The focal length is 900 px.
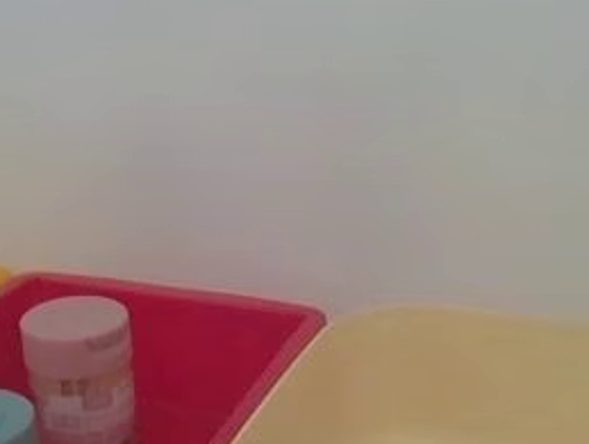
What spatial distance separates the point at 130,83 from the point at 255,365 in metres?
0.181

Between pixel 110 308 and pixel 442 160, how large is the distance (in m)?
0.189

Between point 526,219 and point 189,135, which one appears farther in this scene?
point 189,135

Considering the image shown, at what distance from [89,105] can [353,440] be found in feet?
0.820

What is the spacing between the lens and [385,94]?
1.566 ft

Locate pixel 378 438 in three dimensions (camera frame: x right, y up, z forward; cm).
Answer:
(4.3, -11.1, 45.2)

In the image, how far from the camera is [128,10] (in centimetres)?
51.1

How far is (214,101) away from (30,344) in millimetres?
184

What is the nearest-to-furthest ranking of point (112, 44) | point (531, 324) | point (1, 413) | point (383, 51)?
point (1, 413)
point (531, 324)
point (383, 51)
point (112, 44)

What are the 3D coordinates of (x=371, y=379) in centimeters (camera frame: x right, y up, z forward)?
(3.9, -7.9, 44.7)

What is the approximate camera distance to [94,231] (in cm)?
55.9

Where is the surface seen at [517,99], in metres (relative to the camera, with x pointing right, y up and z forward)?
(0.109, 0.059, 0.456)

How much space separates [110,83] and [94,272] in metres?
0.121

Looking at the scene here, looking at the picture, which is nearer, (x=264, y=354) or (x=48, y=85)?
(x=264, y=354)

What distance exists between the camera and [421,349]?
446 mm

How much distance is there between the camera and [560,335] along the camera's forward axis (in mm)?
431

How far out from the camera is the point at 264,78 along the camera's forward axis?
49.7 centimetres

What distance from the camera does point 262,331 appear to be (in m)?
0.453

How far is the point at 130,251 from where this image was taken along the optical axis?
21.89 inches

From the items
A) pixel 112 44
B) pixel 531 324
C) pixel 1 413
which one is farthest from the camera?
pixel 112 44

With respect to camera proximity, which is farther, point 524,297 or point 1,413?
point 524,297

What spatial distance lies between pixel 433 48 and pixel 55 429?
261 mm

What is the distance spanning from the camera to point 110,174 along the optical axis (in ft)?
1.789
